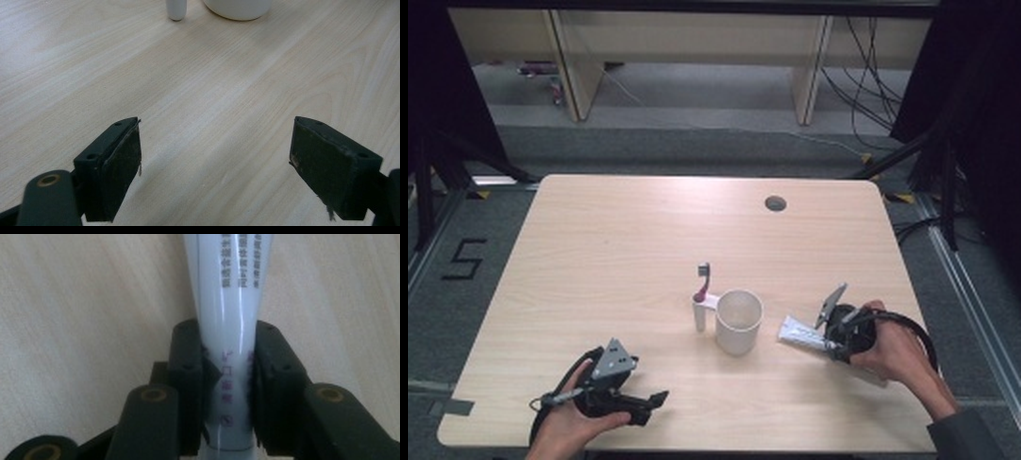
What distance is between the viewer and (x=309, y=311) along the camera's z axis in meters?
0.12

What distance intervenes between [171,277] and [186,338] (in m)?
0.04

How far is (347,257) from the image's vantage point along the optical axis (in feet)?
0.39

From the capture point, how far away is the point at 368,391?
135 millimetres

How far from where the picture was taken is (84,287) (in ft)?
0.36

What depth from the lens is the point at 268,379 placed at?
0.07m

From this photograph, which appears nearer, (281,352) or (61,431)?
(281,352)

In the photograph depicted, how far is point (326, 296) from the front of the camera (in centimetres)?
12.2

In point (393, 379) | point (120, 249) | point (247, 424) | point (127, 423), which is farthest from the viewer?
point (393, 379)

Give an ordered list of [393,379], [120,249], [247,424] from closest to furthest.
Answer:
[247,424] → [120,249] → [393,379]

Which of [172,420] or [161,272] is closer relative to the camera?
[172,420]

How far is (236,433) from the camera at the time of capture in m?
0.08

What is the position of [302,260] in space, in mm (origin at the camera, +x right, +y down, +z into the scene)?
(39, -33, 117)

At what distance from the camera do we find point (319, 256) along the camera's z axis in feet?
0.39

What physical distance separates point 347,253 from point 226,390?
0.258 ft

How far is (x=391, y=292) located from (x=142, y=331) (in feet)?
0.33

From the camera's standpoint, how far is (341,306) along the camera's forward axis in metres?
0.12

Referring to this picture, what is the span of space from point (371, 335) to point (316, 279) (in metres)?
0.03

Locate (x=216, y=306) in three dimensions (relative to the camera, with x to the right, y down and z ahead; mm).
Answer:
(4, -10, 76)

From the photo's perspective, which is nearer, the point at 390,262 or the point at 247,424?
the point at 247,424

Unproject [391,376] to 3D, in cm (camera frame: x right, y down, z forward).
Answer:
(8.1, 1.3, 13.4)

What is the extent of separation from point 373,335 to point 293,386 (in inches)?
2.99

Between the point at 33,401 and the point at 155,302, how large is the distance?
0.194 feet
